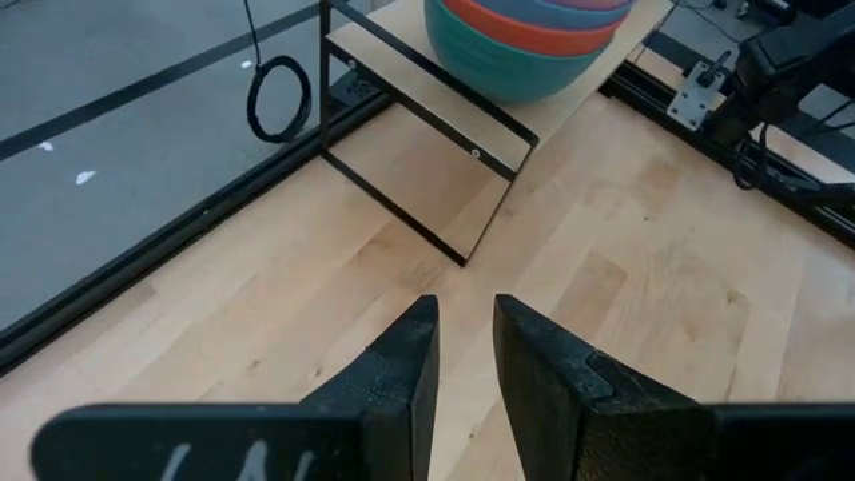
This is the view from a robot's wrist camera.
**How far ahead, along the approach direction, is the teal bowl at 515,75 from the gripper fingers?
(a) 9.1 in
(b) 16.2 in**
a

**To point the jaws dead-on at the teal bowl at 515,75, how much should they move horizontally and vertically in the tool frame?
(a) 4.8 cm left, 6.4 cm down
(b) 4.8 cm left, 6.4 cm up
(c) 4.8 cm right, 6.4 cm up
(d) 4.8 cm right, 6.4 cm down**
c

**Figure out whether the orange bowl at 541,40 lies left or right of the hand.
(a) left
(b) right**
b

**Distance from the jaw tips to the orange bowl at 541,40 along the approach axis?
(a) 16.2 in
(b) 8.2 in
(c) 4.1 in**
b

